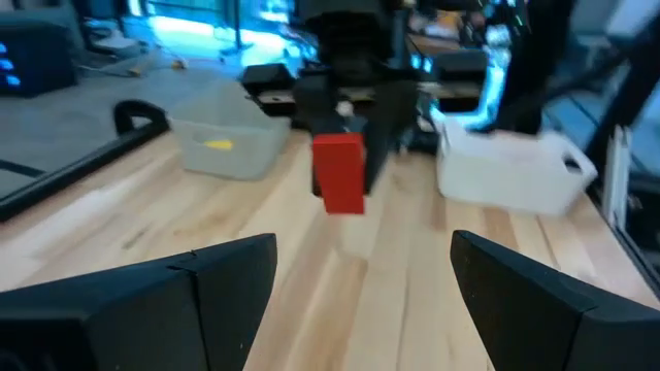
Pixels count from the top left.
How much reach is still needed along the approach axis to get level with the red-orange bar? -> approx. 10.7 centimetres
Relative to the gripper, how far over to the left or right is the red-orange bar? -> left by 0.8 centimetres
